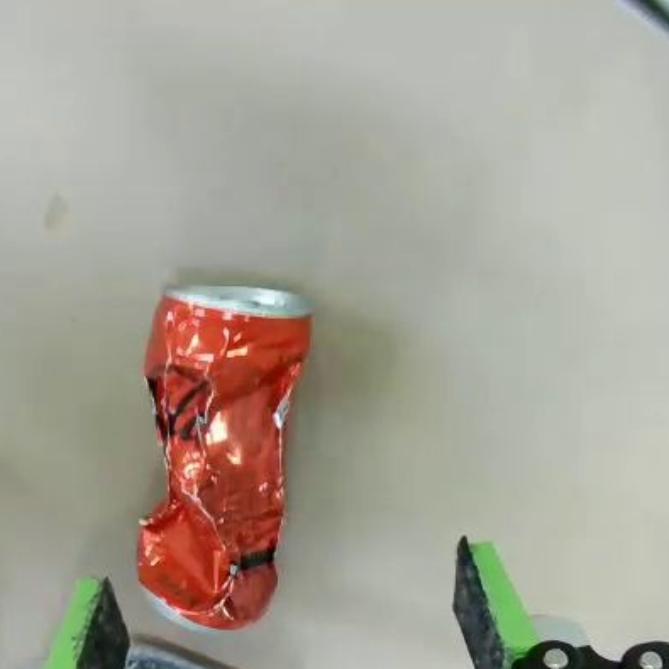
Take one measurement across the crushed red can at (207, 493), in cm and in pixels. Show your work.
True size ≈ 12.1 cm
Edges: (190, 623), (235, 287)
Size in pixels = √((235 - 190)² + (623 - 287)²) = 339 px
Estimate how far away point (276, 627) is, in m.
0.27
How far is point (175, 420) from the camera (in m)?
0.20
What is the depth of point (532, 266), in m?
0.21
